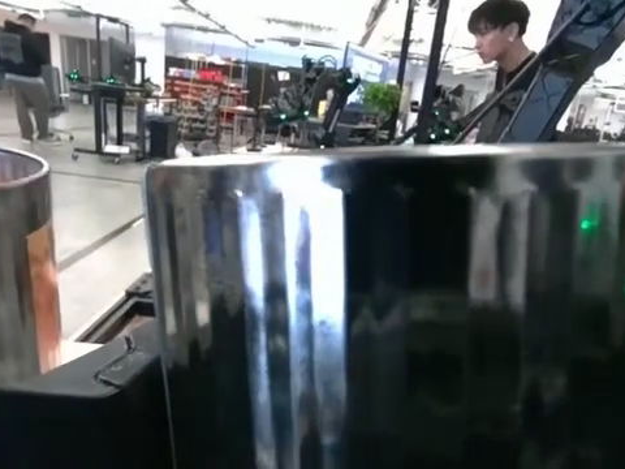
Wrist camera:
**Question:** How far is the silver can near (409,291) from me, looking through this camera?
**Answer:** Approx. 5.1 cm

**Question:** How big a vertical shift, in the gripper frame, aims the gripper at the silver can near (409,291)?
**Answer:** 3.2 cm up

